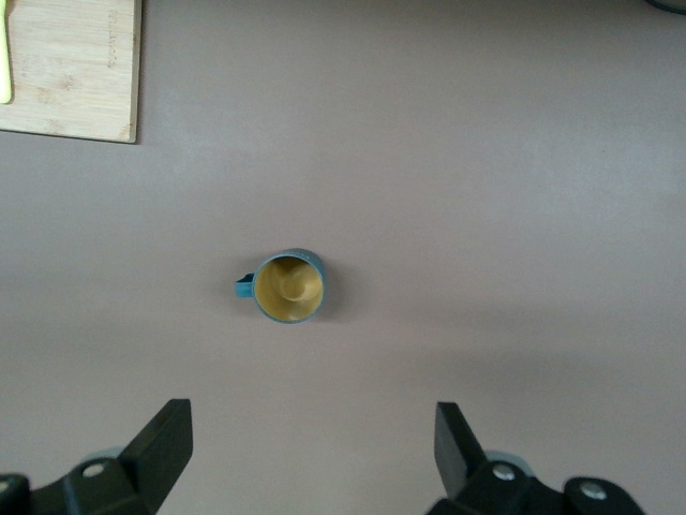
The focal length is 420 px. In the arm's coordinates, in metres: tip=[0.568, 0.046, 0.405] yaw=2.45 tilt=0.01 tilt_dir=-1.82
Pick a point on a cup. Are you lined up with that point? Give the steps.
Cup: pixel (286, 287)
Spot straight below the gripper: (336, 271)
Offset right in the picture ≈ -0.068 m
Offset up in the picture ≈ -0.020 m
Picture right, in the arm's axes = (cos(yaw), sin(yaw)) = (cos(2.45), sin(2.45)) = (-0.770, 0.638)
Picture up, in the arm's axes = (-sin(yaw), cos(yaw)) = (-0.638, -0.770)
Move = offset right · picture right + offset up · picture up = -0.068 · (-0.770, 0.638) + (-0.020) · (-0.638, -0.770) = (0.065, -0.028) m
Target = tip + move = (0.568, 0.046) + (0.065, -0.028) = (0.633, 0.018) m
Distance to move = √(0.065² + (-0.028)²) = 0.071 m
Lined up (within 0.02 m)? 0.071 ≥ 0.02, so no
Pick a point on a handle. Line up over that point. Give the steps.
Handle: pixel (243, 284)
Spot straight below the gripper: (336, 271)
Offset right in the picture ≈ -0.108 m
Offset up in the picture ≈ -0.003 m
Picture right, in the arm's axes = (cos(yaw), sin(yaw)) = (cos(2.45), sin(2.45)) = (-0.770, 0.638)
Picture up, in the arm's axes = (-sin(yaw), cos(yaw)) = (-0.638, -0.770)
Move = offset right · picture right + offset up · picture up = -0.108 · (-0.770, 0.638) + (-0.003) · (-0.638, -0.770) = (0.085, -0.067) m
Target = tip + move = (0.568, 0.046) + (0.085, -0.067) = (0.653, -0.021) m
Distance to move = √(0.085² + (-0.067)²) = 0.108 m
Lined up already (within 0.02 m)? 0.108 ≥ 0.02, so no
